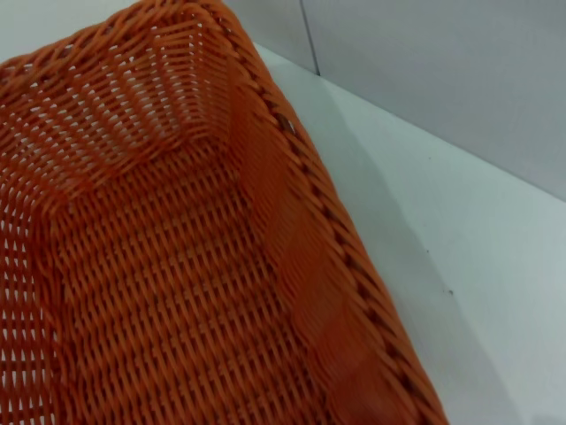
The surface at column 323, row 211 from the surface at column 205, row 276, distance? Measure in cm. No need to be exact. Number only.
11
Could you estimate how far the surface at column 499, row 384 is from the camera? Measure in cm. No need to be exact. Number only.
26
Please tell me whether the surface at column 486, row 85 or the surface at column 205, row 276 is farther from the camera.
surface at column 205, row 276
